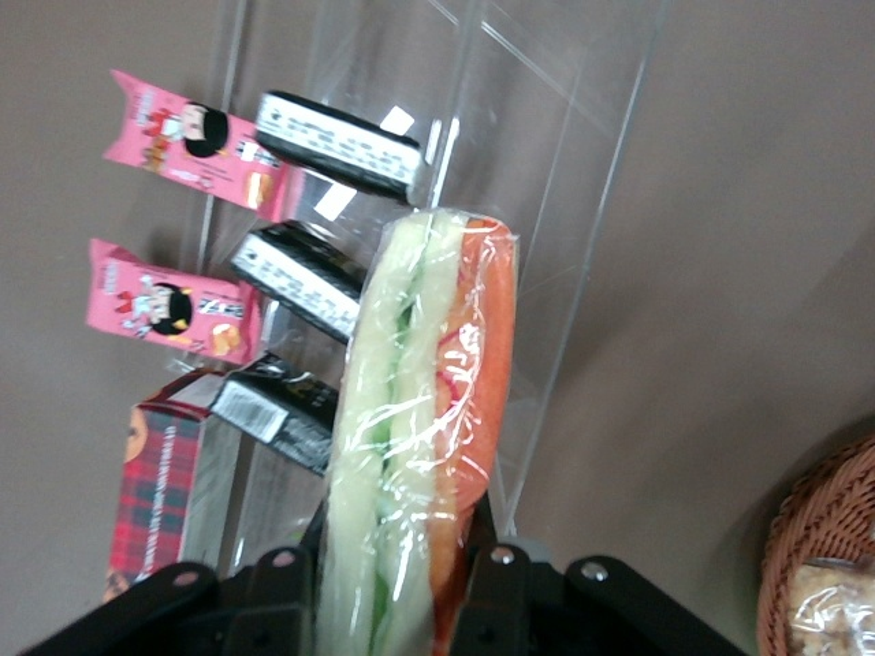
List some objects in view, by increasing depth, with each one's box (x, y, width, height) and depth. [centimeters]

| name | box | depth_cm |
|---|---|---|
| clear plastic food package | [317, 209, 200, 447] | 12.7 |
| black snack package | [256, 90, 166, 114] | 23.2 |
| black snack package | [231, 223, 135, 120] | 24.2 |
| black snack package | [211, 353, 127, 123] | 25.6 |
| red plaid box | [104, 370, 135, 230] | 29.6 |
| pink snack packet | [104, 70, 200, 153] | 30.6 |
| pink snack packet | [86, 239, 176, 126] | 32.6 |
| brown wicker basket | [757, 436, 118, 220] | 34.4 |
| clear acrylic container | [183, 0, 487, 534] | 36.0 |
| clear plastic food package | [788, 559, 87, 97] | 36.7 |

